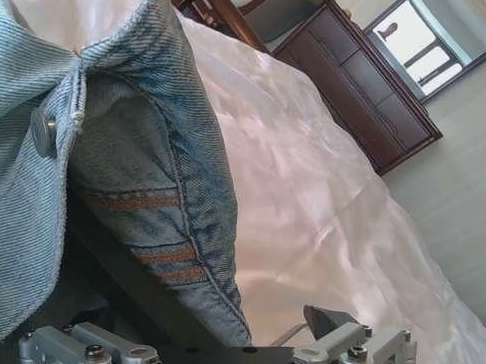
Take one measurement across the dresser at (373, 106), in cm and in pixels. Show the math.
True size ≈ 113.0 cm
Opposite edges: (301, 24), (414, 153)
Apparent size = √((414 − 301)² + (153 − 24)²) = 171 px
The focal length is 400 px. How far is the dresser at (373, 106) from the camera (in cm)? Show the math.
Distance from the camera = focal length × true size / apparent size = 400 × 113.0 / 171 = 264.3 cm
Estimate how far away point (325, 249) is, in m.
0.512
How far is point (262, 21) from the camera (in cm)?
265.3
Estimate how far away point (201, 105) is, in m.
0.170
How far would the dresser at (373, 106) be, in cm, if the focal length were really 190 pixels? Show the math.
Distance from the camera = focal length × true size / apparent size = 190 × 113.0 / 171 = 125.6 cm
